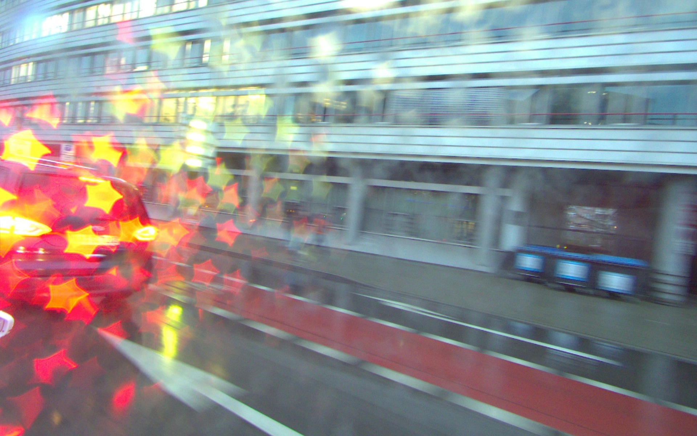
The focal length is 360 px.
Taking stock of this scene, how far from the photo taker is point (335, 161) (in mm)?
18086

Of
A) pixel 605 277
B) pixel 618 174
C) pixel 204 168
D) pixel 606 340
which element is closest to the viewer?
pixel 606 340

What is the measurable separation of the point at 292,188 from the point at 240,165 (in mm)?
3113

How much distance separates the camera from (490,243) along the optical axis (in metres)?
14.4

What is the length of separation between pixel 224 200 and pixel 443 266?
1059 cm

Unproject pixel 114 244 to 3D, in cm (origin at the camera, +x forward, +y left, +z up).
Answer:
(402, 264, -18)

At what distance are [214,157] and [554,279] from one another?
15.2 meters

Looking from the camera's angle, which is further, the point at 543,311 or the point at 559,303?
the point at 559,303

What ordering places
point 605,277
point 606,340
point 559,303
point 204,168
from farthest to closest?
point 204,168
point 605,277
point 559,303
point 606,340

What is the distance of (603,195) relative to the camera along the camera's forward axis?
1814 cm

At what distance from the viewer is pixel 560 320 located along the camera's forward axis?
835cm

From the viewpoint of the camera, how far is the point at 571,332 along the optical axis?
7432mm

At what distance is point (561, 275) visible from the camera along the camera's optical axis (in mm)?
12428

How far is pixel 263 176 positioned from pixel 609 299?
16.3 metres

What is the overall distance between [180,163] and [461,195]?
12573 mm

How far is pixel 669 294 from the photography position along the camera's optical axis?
1218cm

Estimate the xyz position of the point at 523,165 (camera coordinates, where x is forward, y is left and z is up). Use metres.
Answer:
(13.75, -6.66, 2.31)

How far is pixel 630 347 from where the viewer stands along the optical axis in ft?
22.6

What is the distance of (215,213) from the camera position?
672 inches

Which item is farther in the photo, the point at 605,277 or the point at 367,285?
the point at 605,277

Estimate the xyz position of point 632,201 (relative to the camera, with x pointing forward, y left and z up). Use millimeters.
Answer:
(18885, -14900, 1348)

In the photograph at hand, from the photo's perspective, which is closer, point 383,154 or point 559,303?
point 559,303

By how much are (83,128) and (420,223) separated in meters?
19.8
